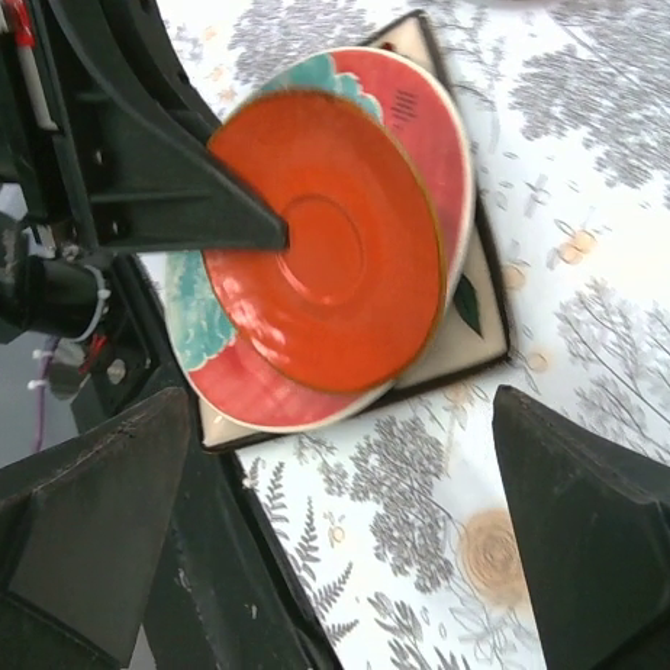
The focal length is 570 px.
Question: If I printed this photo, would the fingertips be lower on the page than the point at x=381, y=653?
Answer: no

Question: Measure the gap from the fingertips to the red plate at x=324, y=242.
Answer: 0.091 meters

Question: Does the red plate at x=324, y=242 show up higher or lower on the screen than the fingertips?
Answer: higher

